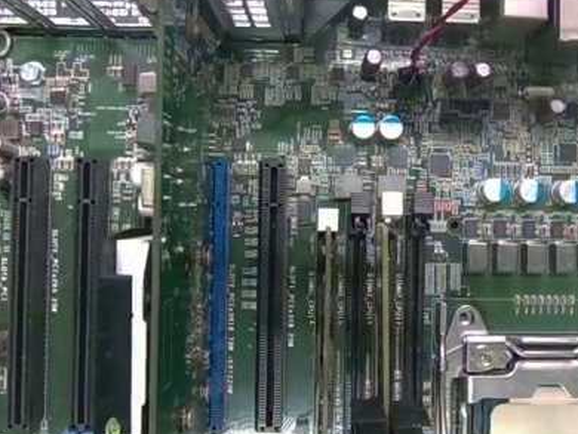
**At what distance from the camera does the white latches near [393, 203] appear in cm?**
18.5 centimeters

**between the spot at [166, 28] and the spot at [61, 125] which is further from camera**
the spot at [61, 125]

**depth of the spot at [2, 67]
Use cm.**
21.0 centimeters

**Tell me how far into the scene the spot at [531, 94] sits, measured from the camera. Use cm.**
19.8 centimeters

